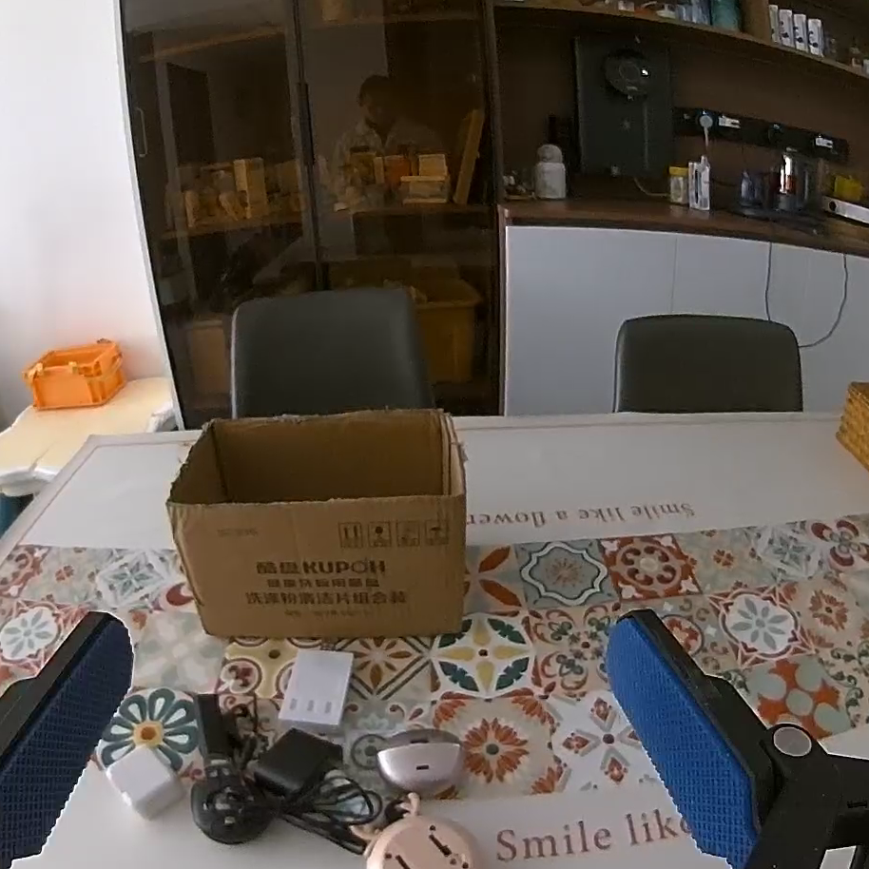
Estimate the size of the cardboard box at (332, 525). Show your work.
Physical span ≈ 22.8 cm
Opposite edges: (172, 532), (464, 520)
Span in the image = √((464 − 172)² + (532 − 520)²) = 292 px
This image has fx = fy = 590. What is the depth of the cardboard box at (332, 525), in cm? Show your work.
Distance from the camera = focal length × physical span ÷ span in the image = 590 × 22.8 ÷ 292 = 46.1 cm
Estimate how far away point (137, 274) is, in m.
1.675
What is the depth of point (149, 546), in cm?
64.2
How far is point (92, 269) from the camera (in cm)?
167.2
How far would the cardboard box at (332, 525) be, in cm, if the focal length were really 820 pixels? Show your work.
Distance from the camera = focal length × physical span ÷ span in the image = 820 × 22.8 ÷ 292 = 64.0 cm
